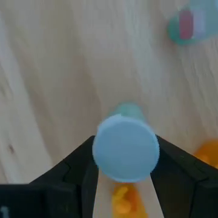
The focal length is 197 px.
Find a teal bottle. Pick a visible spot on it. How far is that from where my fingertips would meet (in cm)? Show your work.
Where the fingertips would meet: pixel (123, 143), depth ≈ 10.9 cm
Teal bottle: pixel (126, 145), depth ≈ 7.9 cm
Forward = object depth - fingertip depth = 7.9 - 10.9 = -3.0 cm
Right of the fingertips ≈ -0.2 cm
Down from the fingertips ≈ -0.4 cm
Total distance = sqrt(forward^2 + right^2 + down^2) = sqrt((-3.0)^2 + (-0.2)^2 + (-0.4)^2) = 3.0 cm
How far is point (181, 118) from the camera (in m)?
0.139
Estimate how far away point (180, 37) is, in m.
0.125
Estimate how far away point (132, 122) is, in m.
0.079
